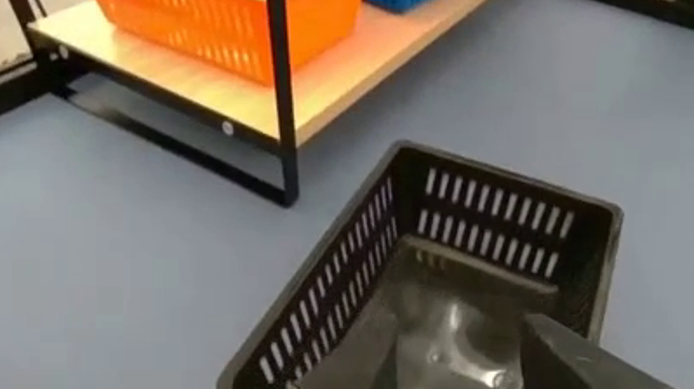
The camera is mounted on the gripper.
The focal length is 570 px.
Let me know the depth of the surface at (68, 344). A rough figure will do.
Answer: ~10 in
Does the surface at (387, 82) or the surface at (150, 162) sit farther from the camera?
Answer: the surface at (387, 82)
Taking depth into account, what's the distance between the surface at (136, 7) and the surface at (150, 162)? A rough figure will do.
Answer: ~3 in
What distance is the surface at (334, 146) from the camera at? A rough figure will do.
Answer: ~14 in
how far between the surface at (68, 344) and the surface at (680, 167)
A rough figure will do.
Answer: ~14 in
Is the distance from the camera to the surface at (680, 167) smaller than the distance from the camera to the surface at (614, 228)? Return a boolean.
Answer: false
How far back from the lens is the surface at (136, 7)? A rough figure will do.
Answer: ~13 in
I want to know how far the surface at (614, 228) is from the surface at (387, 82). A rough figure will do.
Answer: ~9 in
